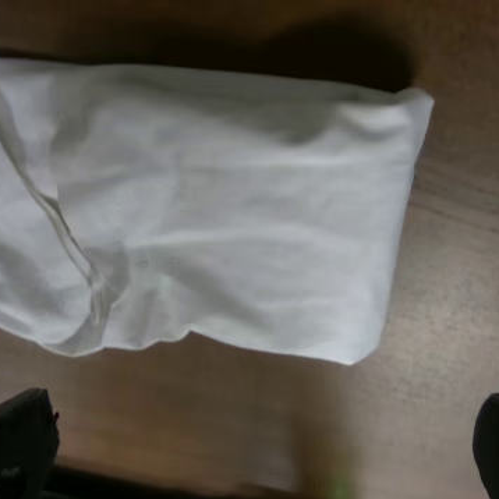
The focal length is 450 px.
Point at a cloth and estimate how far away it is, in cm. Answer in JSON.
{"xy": [124, 206], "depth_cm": 22.6}
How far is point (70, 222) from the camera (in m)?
0.23
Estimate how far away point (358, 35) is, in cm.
21.3
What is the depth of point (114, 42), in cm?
22.3
